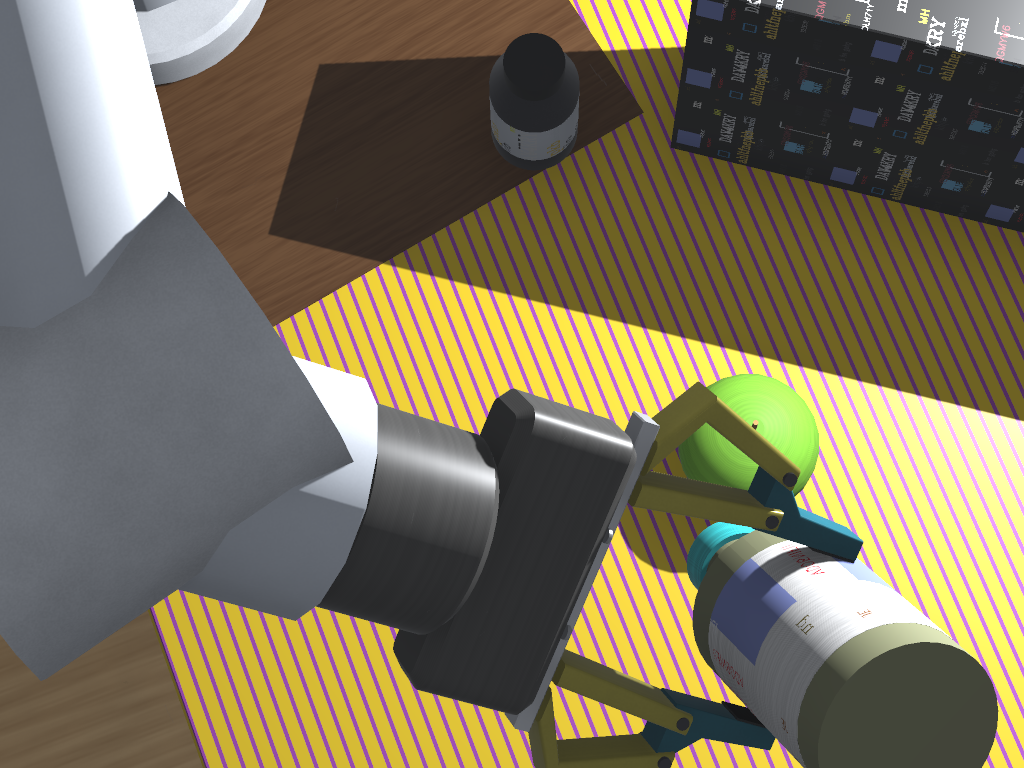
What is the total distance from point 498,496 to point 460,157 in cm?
54.7

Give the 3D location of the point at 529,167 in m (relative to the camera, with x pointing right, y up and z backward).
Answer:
(0.009, 0.111, -1.272)

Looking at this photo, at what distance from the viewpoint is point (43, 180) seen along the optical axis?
69.6cm

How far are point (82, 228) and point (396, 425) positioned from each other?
11.4 centimetres

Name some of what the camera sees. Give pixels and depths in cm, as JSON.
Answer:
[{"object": "bottle", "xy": [835, 657], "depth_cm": 76.3}]

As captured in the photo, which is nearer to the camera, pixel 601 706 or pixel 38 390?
pixel 38 390

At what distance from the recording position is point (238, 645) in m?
1.21

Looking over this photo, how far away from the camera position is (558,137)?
4.069 feet

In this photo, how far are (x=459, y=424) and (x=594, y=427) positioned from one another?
476 millimetres

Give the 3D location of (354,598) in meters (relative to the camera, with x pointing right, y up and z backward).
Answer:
(-0.047, -0.064, -0.743)

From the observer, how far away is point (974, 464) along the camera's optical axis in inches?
48.58

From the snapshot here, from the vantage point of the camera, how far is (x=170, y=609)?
1.22 metres

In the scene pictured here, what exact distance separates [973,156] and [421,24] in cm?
30.0

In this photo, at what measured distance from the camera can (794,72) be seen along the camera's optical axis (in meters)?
1.15

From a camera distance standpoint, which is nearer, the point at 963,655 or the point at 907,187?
the point at 963,655

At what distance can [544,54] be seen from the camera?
1195 mm

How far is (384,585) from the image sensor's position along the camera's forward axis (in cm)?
74.0
